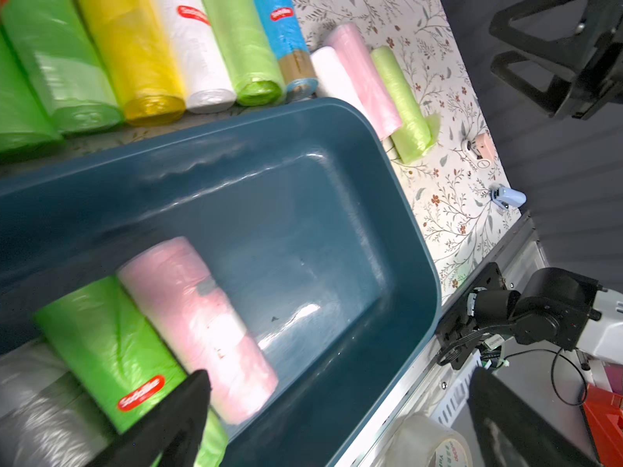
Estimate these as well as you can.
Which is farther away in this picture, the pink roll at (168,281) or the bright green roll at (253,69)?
bright green roll
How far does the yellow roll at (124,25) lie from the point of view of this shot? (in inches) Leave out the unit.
7.6
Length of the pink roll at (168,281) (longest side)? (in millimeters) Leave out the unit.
129
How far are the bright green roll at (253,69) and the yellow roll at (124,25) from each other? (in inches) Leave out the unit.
3.7
